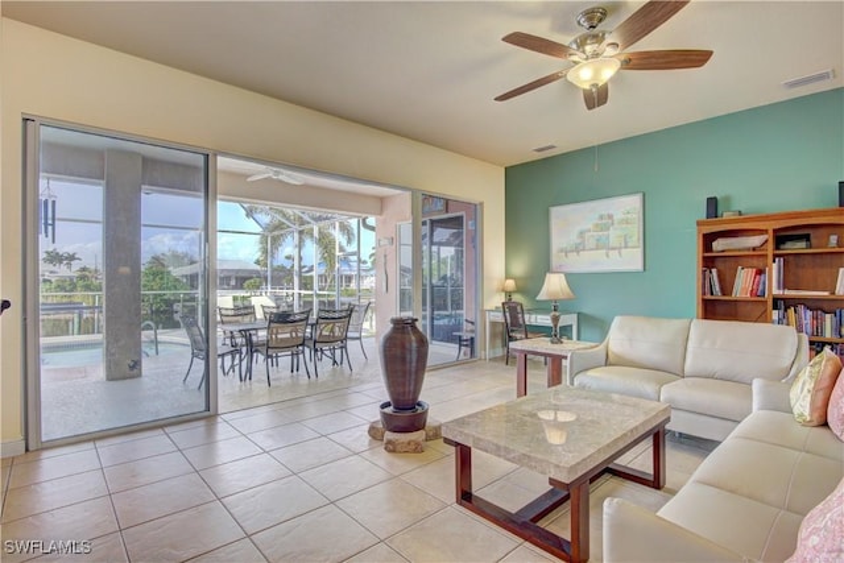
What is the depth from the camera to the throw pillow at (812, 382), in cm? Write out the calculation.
Opposite edges: (825, 347), (804, 425)
Physical size across the line of sight ≈ 40.9 cm
Size in pixels = √((825 − 804)² + (425 − 347)²) = 81 px
Focal length ≈ 420 px
Distance = focal length × physical size ÷ size in pixels = 420 × 40.9 ÷ 81 = 212.1 cm
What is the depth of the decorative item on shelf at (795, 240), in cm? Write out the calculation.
Opposite edges: (775, 242), (810, 240)
Physical size across the line of sight ≈ 33.1 cm
Size in pixels = √((810 − 775)² + (242 − 240)²) = 35 px
Distance = focal length × physical size ÷ size in pixels = 420 × 33.1 ÷ 35 = 397.2 cm
